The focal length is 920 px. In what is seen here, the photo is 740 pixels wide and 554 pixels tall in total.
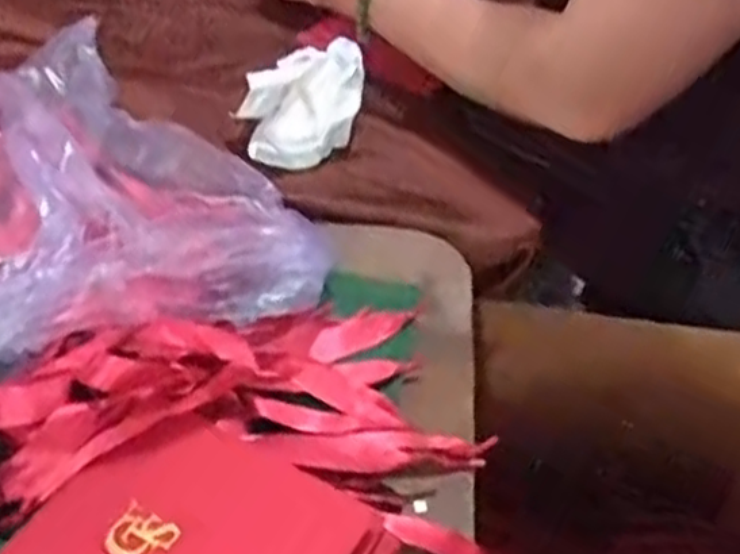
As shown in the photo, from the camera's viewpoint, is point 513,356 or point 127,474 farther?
point 513,356

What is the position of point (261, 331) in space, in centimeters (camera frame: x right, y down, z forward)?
(-6.3, 3.2, 52.6)

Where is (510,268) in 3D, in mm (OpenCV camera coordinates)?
(99, -6, 664)

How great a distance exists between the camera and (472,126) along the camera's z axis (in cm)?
76.5

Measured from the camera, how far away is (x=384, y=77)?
788mm

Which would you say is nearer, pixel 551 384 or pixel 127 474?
pixel 127 474

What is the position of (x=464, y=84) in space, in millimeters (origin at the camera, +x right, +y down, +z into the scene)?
(73, -149, 726)

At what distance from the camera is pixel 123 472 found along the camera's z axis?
17.42 inches

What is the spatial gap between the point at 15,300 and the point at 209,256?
10.7 centimetres

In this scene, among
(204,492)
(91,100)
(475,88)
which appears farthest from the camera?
(475,88)

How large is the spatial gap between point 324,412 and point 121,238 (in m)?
0.152

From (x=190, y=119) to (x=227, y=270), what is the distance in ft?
0.765

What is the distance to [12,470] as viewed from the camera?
1.512 ft

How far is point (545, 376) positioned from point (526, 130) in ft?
0.641

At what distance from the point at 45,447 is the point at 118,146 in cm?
25.4

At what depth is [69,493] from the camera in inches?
16.96

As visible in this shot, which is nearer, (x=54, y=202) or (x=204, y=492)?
(x=204, y=492)

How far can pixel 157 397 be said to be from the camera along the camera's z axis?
0.482 metres

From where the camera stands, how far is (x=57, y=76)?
69.7 cm

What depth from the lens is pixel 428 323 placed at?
1.894 feet

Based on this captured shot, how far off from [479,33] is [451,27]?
0.125 feet

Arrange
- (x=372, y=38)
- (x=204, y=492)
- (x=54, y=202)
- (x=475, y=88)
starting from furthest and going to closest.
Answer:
(x=372, y=38)
(x=475, y=88)
(x=54, y=202)
(x=204, y=492)

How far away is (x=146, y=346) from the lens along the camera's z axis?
1.645 ft
